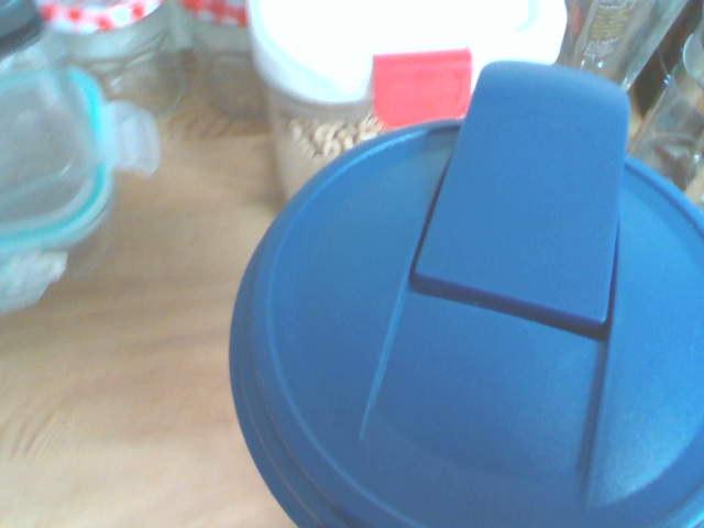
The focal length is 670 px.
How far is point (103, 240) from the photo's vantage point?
41.1 centimetres

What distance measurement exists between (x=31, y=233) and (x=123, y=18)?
0.142 m

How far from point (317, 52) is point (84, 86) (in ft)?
0.556

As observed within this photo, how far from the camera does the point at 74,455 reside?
0.346 meters

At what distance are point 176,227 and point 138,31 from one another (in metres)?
0.122

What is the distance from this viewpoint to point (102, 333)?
0.381 meters

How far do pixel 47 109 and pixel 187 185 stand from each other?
0.096 m

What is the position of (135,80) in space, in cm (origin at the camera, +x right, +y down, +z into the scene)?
(-14.2, -11.6, 44.0)

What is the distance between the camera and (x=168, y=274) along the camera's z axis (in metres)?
0.403

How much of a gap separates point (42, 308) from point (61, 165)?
3.38 inches

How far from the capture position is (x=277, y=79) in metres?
0.310

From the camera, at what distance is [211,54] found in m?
0.429

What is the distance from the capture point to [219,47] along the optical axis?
16.63 inches

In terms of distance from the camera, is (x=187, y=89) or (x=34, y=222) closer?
(x=34, y=222)

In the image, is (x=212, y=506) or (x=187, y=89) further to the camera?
(x=187, y=89)

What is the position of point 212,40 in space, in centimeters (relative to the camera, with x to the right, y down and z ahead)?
(-8.7, -13.6, 41.8)

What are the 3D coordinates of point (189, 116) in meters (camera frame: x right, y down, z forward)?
(-0.114, -0.099, 0.465)

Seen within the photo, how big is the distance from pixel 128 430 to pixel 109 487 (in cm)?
2.9

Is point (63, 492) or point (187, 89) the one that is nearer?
point (63, 492)

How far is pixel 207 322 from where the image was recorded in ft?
1.271

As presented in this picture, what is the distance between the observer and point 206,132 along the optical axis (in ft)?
1.508
